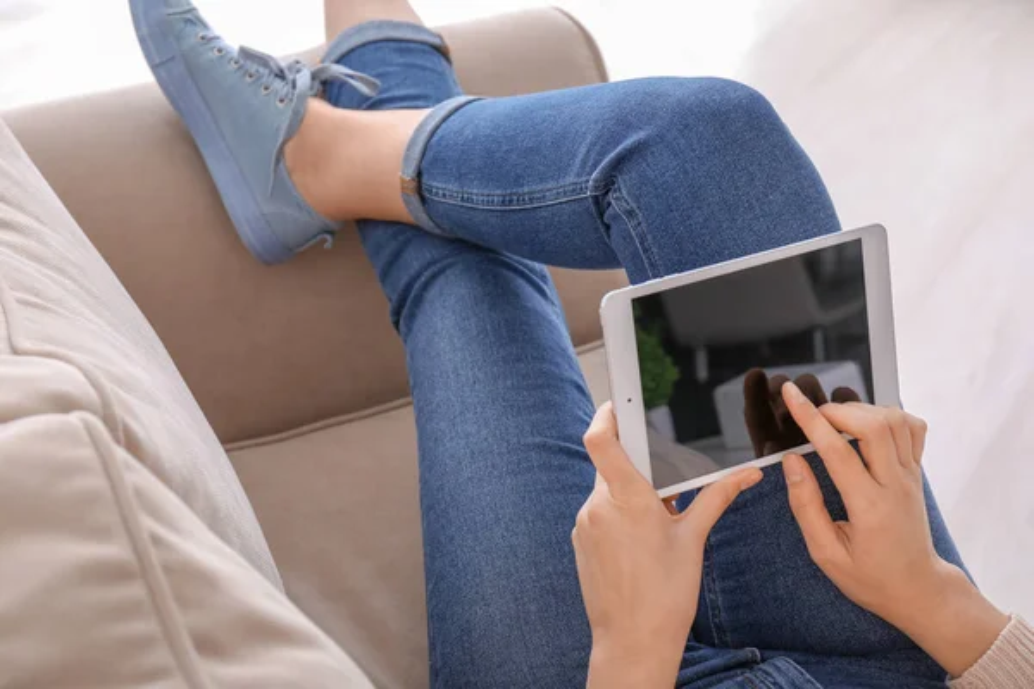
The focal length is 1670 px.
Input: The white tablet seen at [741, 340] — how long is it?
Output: Probably 20.8cm.
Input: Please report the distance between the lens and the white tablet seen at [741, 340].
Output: Looks like 113.9cm.
